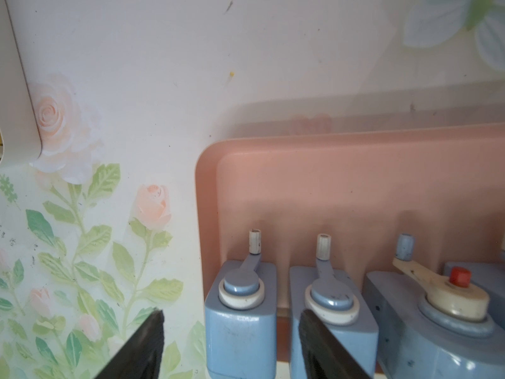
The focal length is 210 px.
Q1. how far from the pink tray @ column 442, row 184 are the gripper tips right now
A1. roughly 8 in

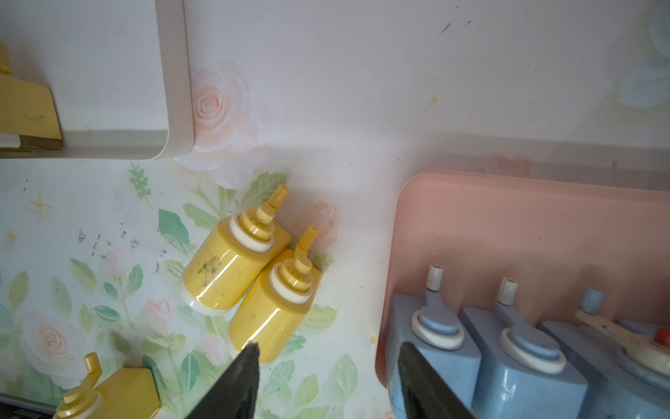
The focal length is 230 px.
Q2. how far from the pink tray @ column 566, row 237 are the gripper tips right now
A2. roughly 9 in

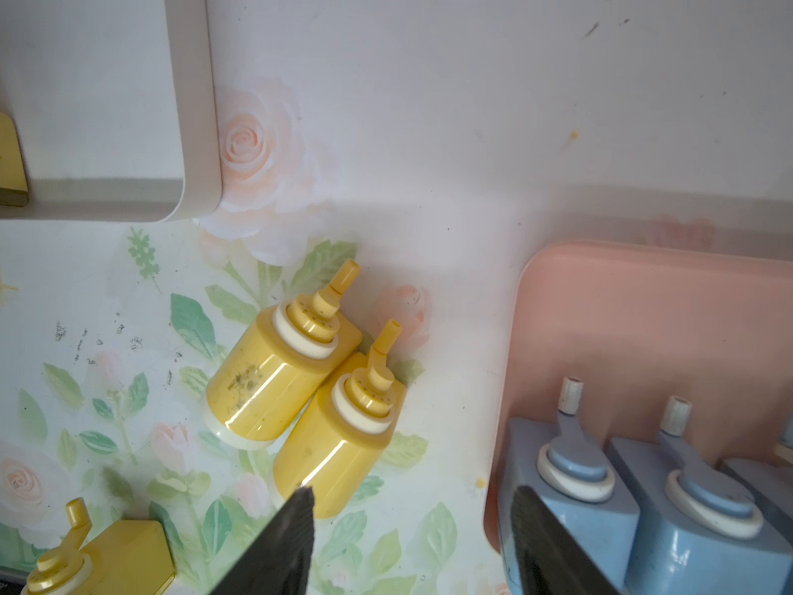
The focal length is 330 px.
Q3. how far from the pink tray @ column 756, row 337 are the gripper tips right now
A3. roughly 9 in

